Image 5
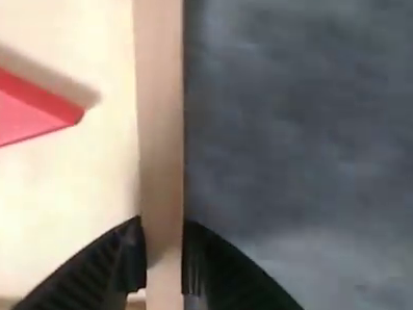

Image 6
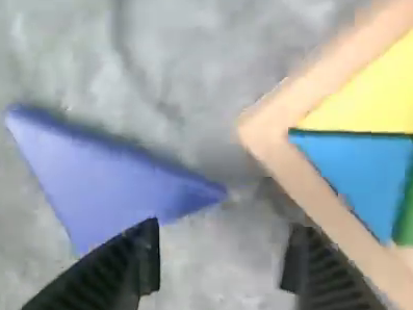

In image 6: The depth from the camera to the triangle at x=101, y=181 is 14 cm.
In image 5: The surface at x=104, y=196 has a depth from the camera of 12 cm.
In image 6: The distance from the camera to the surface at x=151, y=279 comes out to 11 cm.
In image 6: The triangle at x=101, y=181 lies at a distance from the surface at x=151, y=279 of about 4 cm.
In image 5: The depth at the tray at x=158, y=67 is 10 cm.
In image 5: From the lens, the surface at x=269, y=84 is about 10 cm away.
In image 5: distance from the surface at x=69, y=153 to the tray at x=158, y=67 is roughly 3 cm
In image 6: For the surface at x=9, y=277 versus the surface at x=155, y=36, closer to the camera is the surface at x=155, y=36.
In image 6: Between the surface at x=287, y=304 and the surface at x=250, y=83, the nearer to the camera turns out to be the surface at x=250, y=83.
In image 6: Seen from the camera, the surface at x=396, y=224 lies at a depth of 15 cm.
